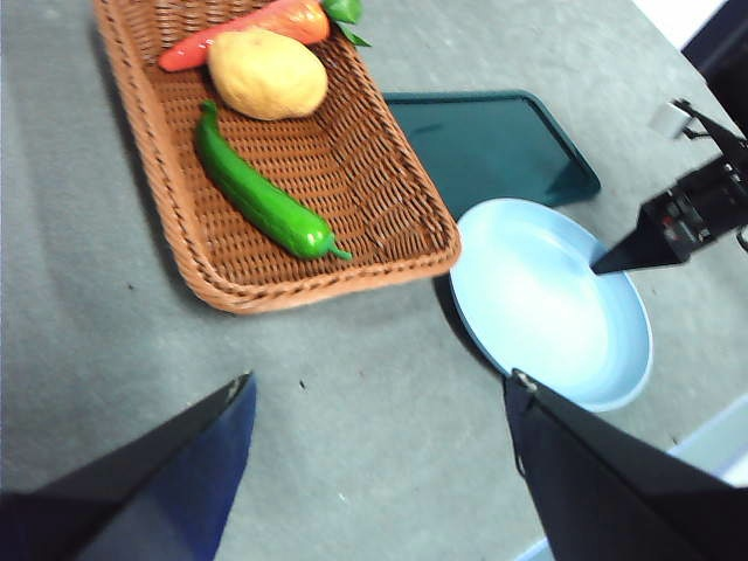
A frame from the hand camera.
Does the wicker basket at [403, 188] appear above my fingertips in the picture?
Yes
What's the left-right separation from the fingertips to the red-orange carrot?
2.9 inches to the left
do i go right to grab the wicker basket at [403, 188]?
Yes
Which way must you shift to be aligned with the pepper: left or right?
Left
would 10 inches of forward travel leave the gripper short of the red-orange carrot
Yes
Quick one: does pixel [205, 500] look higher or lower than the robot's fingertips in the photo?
Lower
